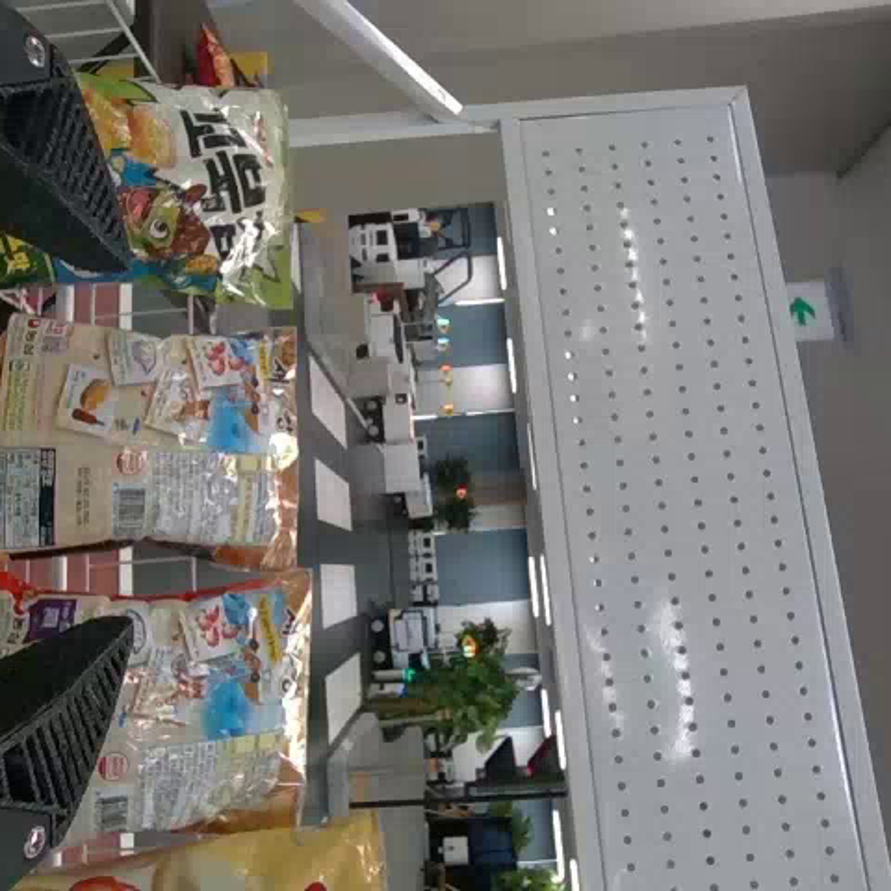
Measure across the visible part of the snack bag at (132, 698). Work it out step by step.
Actual span ≈ 12.5 cm
Endpoints: (129, 830), (136, 598)
Apparent span = √((136 - 129)² + (830 - 598)²) = 232 px
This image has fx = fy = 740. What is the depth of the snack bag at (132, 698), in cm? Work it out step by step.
Distance from the camera = focal length × actual span / apparent span = 740 × 12.5 / 232 = 39.9 cm
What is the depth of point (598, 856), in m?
0.45
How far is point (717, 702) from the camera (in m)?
0.47
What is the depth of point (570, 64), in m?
1.99
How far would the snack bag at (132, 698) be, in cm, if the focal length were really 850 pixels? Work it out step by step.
Distance from the camera = focal length × actual span / apparent span = 850 × 12.5 / 232 = 45.8 cm
